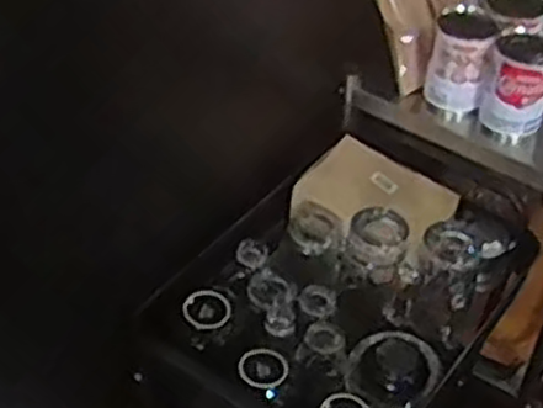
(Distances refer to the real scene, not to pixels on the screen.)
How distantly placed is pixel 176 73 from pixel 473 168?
13.89 inches

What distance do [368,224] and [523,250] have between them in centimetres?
20.8

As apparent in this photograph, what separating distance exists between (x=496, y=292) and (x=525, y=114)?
20.8cm

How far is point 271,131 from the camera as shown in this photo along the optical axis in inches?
42.25

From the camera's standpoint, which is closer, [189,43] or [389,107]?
[189,43]

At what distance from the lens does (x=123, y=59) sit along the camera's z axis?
940 millimetres

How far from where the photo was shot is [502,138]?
1044mm

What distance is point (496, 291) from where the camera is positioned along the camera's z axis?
103.7 centimetres

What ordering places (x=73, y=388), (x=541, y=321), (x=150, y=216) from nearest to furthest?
1. (x=73, y=388)
2. (x=150, y=216)
3. (x=541, y=321)

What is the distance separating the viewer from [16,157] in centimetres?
87.3

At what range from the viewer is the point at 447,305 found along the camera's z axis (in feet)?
3.192

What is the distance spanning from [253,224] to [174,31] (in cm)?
23.7

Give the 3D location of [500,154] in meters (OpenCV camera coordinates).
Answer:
(0.263, -0.057, 1.031)

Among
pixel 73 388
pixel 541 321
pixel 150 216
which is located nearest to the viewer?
pixel 73 388

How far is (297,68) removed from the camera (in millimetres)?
1049

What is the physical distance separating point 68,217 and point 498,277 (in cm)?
49.7

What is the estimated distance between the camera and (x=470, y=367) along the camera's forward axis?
1.244 metres

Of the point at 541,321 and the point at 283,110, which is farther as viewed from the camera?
the point at 541,321

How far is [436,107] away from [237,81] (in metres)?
0.239

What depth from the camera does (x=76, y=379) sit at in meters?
0.897

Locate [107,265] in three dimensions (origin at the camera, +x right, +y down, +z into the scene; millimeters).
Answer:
(-169, 64, 943)

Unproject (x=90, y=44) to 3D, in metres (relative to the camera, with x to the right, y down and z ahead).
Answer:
(-0.177, -0.155, 0.911)

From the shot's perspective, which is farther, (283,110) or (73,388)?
(283,110)
